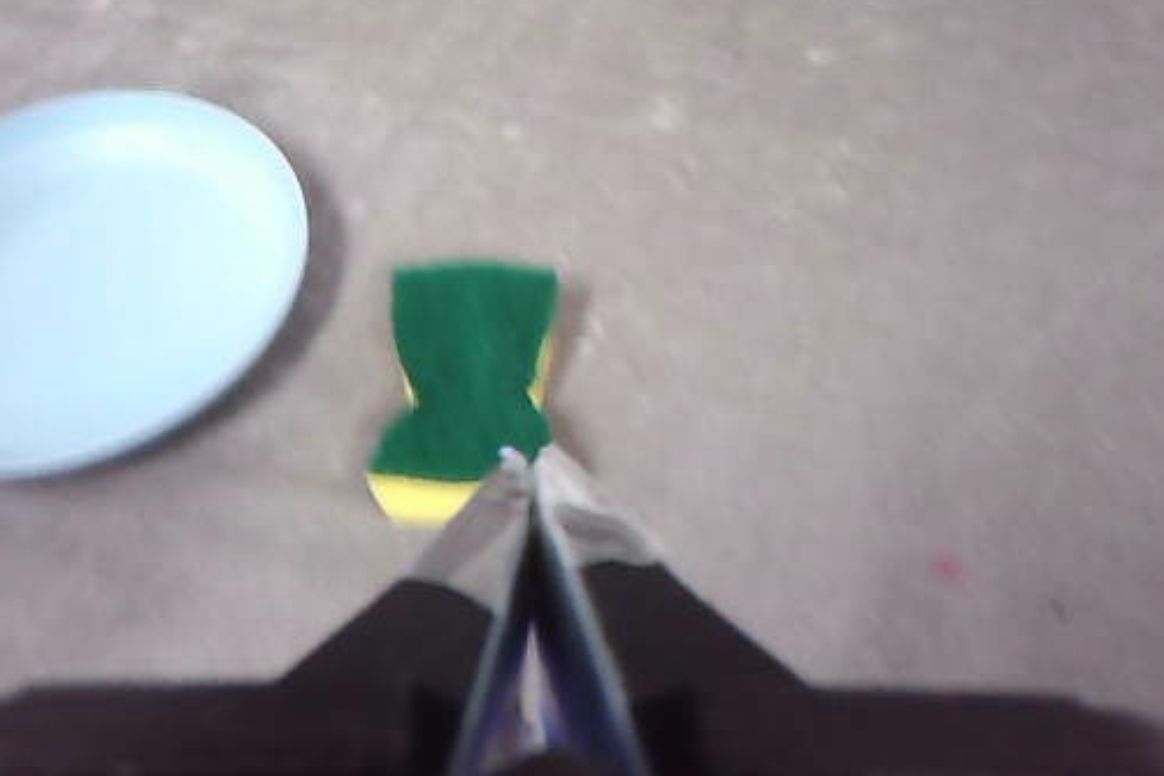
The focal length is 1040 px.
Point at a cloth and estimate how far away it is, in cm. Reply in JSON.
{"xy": [465, 361], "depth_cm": 39.3}
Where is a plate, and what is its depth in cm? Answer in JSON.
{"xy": [63, 277], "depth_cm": 45.6}
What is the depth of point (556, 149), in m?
0.499
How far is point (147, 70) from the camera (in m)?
0.543
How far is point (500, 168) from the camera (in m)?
0.494
